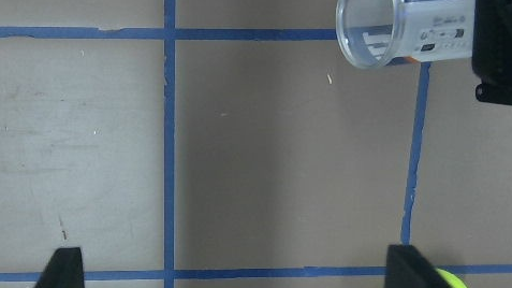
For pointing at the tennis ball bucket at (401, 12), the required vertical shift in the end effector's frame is up.
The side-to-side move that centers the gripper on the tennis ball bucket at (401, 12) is 0.122 m right.
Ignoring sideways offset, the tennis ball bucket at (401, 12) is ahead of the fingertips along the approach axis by 0.204 m.
